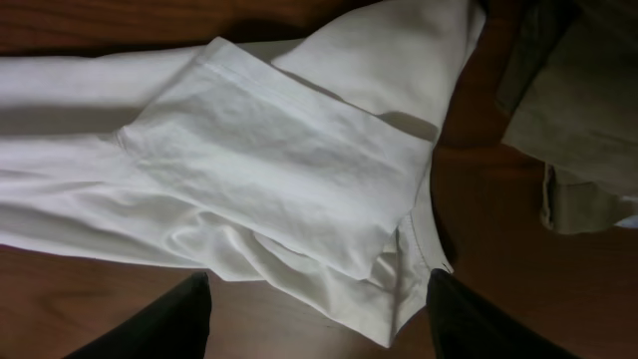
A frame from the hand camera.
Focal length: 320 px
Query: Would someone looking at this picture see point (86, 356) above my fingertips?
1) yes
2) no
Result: 2
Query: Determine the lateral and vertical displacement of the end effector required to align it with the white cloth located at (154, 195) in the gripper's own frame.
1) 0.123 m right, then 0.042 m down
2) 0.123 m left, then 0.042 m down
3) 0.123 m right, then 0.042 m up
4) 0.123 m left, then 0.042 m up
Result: 2
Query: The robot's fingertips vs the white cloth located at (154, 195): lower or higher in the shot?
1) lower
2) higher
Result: 1
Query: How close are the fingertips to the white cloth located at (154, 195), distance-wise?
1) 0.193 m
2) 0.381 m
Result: 1
